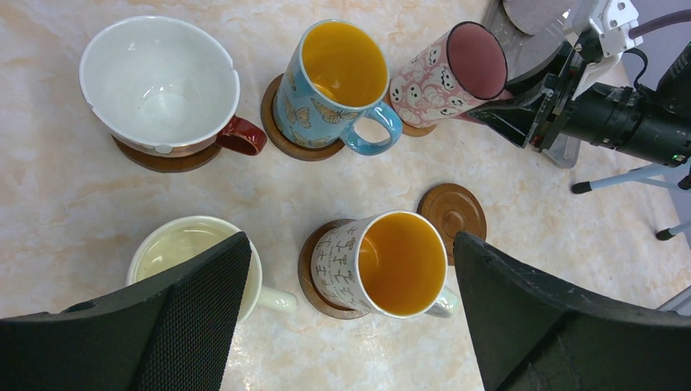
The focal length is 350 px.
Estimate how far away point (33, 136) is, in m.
0.30
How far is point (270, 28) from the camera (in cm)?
41.9
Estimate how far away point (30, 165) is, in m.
0.30
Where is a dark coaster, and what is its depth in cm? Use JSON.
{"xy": [329, 309], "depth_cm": 37.3}
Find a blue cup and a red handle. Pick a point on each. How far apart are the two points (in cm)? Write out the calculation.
Blue cup: pixel (334, 81), depth ~ 36.6 cm
Red handle: pixel (240, 138), depth ~ 30.2 cm
Gap across the image ~ 10.4 cm
Depth gap = 36.6 - 30.2 = 6.4 cm
Straight-line distance = sqrt(gap across the image**2 + depth gap**2) = sqrt(10.4**2 + 6.4**2) = 12.2 cm
